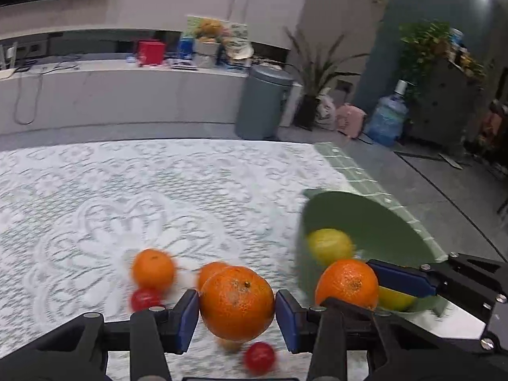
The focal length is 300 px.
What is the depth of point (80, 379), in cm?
5.4
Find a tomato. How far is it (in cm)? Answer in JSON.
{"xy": [259, 358], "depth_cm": 24.8}
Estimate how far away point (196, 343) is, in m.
0.268
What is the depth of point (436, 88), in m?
2.128
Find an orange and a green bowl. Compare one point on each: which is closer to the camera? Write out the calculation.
Orange: pixel (237, 300), depth: about 14.4 cm
Green bowl: pixel (379, 234), depth: about 39.7 cm
Comparison: 14.4 < 39.7
Answer: orange
